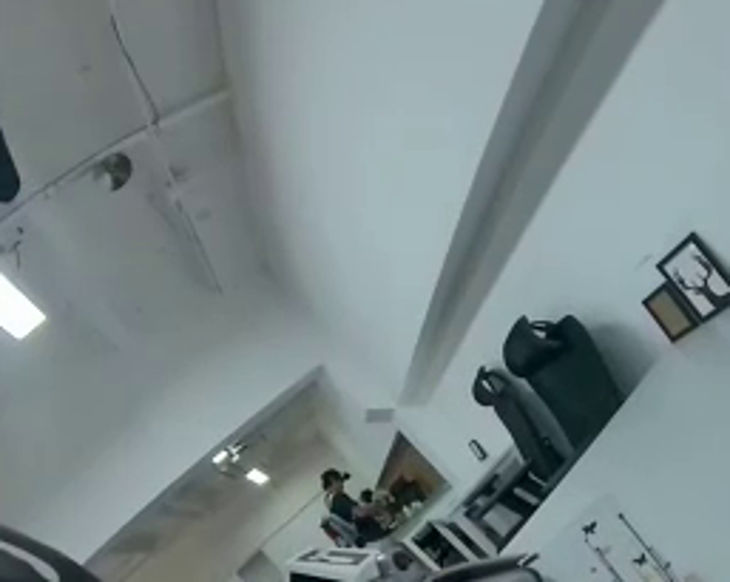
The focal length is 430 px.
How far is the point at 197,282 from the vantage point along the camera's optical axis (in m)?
3.440

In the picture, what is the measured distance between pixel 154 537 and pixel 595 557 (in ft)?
18.311

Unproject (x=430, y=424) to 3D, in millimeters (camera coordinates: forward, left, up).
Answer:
(2889, -424, -920)

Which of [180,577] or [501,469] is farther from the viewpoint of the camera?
[180,577]

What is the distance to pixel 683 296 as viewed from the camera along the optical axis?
0.878m

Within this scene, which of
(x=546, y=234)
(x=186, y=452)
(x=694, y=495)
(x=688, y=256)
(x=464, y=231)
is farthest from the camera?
(x=186, y=452)

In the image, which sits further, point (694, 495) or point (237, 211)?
point (237, 211)

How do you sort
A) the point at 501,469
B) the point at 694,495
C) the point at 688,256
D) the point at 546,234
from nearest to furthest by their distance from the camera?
the point at 694,495 → the point at 688,256 → the point at 546,234 → the point at 501,469

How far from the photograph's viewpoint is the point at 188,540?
4470 millimetres

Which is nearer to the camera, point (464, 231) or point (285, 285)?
point (464, 231)

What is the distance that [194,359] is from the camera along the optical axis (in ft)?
10.617

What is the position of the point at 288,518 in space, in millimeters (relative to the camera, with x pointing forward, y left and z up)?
(4508, 970, -2434)

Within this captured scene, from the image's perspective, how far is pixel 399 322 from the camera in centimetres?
206.9

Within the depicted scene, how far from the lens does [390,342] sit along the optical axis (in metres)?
2.298

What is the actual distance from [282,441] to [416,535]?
2361mm

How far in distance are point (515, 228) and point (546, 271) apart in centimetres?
16.8

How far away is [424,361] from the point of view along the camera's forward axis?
89.43 inches

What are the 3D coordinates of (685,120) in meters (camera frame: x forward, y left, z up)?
(0.709, -0.610, 0.387)

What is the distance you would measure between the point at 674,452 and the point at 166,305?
3.468 metres

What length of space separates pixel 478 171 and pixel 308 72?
0.815m

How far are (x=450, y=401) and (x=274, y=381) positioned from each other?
134.9cm

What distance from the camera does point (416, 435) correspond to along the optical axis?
10.130 feet

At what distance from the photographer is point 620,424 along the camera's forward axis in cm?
78.8
